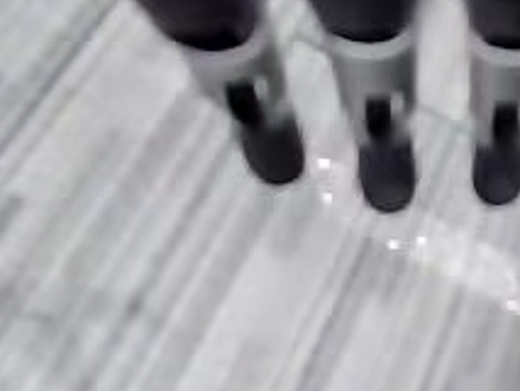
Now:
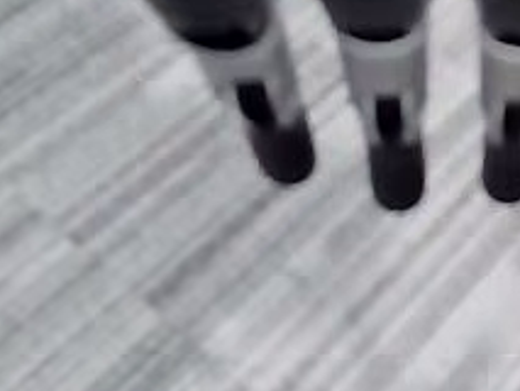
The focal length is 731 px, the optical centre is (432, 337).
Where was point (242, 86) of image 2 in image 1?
on the gripper
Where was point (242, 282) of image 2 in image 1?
out of view
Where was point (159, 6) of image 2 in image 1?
on the gripper
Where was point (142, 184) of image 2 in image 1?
out of view
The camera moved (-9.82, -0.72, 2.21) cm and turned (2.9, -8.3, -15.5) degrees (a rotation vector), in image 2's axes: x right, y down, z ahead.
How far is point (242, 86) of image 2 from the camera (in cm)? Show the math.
Same point in image 1: it moves with the camera, so can't triangulate
Depth: about 13.2 cm
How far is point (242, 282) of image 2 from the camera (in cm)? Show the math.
Same point in image 1: out of view, so can't triangulate
Depth: about 56.7 cm
